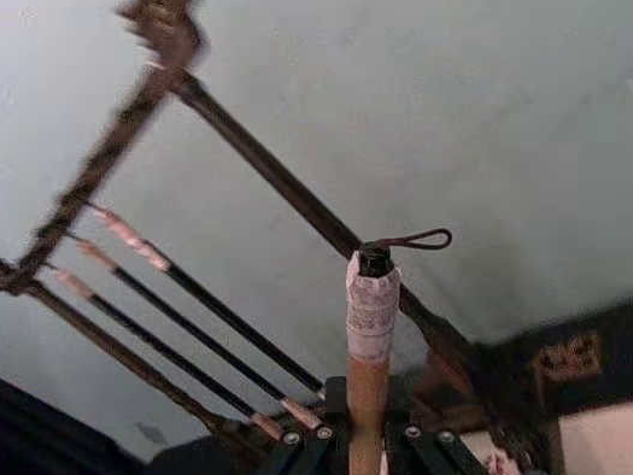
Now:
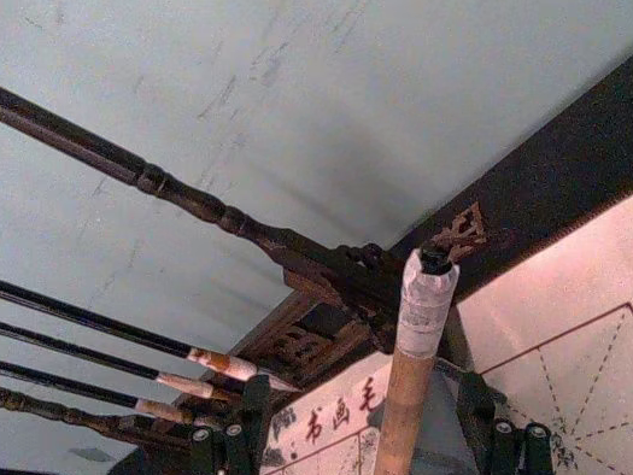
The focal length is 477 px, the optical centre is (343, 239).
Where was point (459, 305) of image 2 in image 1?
[562, 423]
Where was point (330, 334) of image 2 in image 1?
[439, 408]
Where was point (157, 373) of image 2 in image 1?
[283, 396]
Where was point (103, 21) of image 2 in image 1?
[334, 108]
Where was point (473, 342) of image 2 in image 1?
[569, 461]
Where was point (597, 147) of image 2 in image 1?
out of view
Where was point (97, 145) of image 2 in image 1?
[331, 220]
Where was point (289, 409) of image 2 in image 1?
hidden
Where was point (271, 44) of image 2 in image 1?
[461, 157]
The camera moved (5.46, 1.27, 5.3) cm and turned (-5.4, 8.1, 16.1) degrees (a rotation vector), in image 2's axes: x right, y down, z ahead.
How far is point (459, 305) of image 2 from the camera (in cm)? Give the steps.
Match in image 1: (562, 423)
Lens distortion: small
Without the rotation = (562, 423) rotated by (5.4, -8.1, -16.1) degrees = (514, 312)
Shift in x = 514 - 459 = 55 px
Pixels from centre = 514 - 343 = 171 px
Depth = (focal length · move right - pixels from centre · move ahead) / shift = (477 · 5.46 - 171 · 5.3) / 55 = (2604.42 - 906.3) / 55 = 1698.12 / 55 = 30.9 cm
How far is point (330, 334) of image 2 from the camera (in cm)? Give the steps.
Match in image 1: (439, 408)
Lens distortion: small
Without the rotation = (439, 408) rotated by (5.4, -8.1, -16.1) degrees = (404, 334)
Shift in x = 404 - 330 = 74 px
Pixels from centre = 404 - 343 = 61 px
Depth = (focal length · move right - pixels from centre · move ahead) / shift = (477 · 5.46 - 61 · 5.3) / 74 = (2604.42 - 323.3) / 74 = 2281.12 / 74 = 30.8 cm
